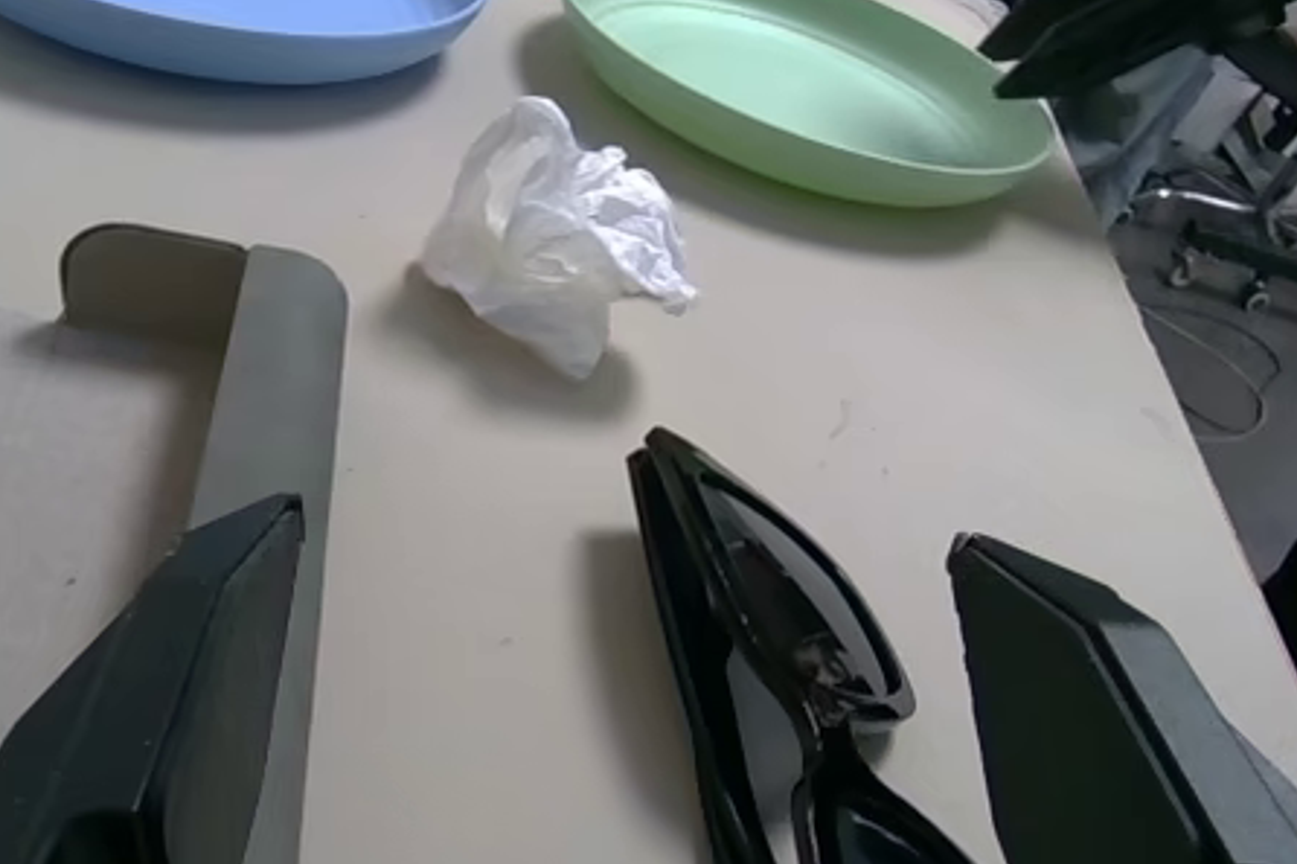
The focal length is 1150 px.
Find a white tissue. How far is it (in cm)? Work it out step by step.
Pixel: (556, 231)
Opposite edges: (461, 173), (641, 296)
Size in pixels = sqrt((641 - 461)**2 + (296 - 173)**2) = 218 px
Actual size ~ 5.1 cm
Distance from the camera = focal length * actual size / size in pixels = 1150 * 5.1 / 218 = 26.9 cm
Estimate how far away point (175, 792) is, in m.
0.08
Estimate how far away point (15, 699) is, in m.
0.17
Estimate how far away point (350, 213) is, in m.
0.31
